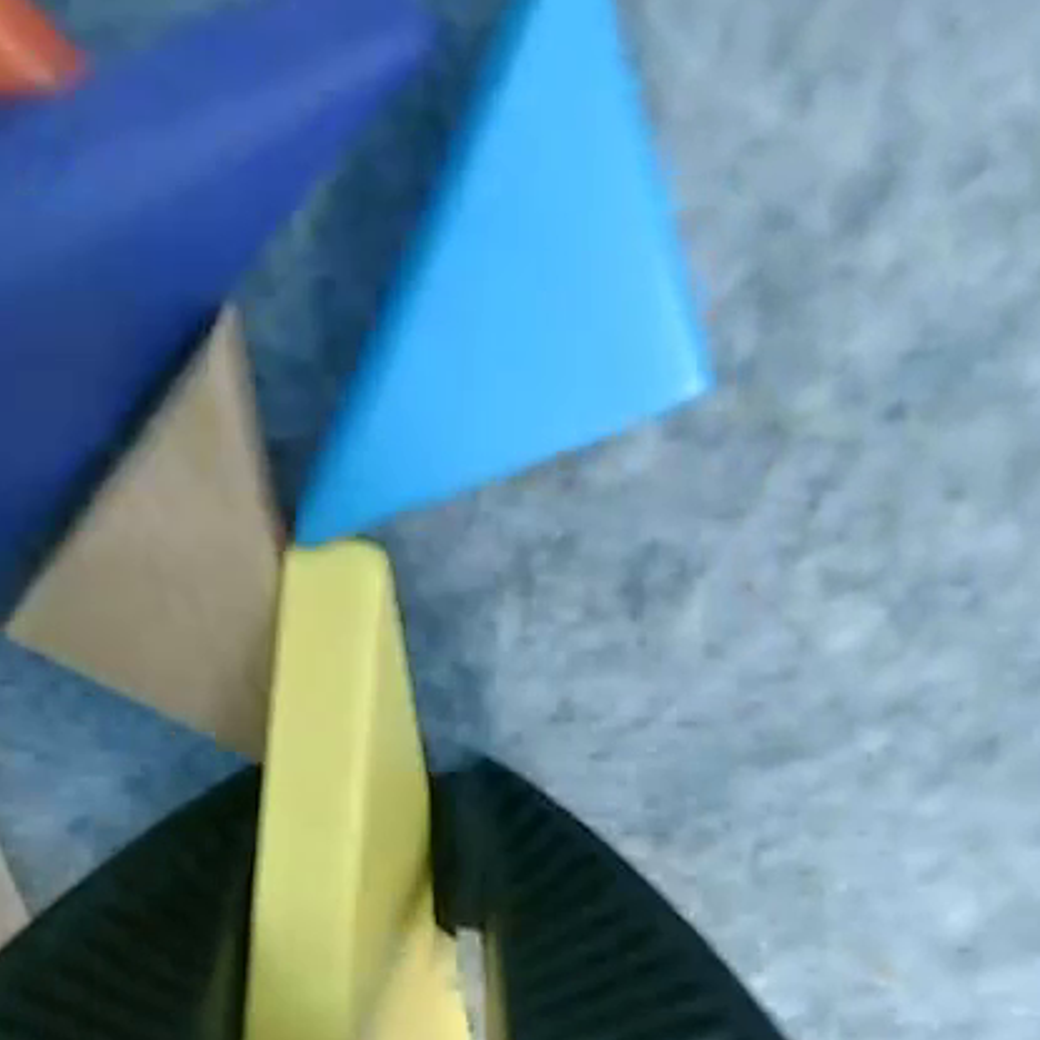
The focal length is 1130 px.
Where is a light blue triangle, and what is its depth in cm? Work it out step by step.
Location: (540, 271)
Opposite edges: (419, 240), (707, 364)
Size in pixels = √((707 - 419)² + (364 - 240)²) = 314 px
Real size ≈ 2.3 cm
Distance = focal length × real size / size in pixels = 1130 × 2.3 / 314 = 8.3 cm
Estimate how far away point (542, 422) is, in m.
0.086
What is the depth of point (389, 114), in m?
0.083
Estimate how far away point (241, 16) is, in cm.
7.6
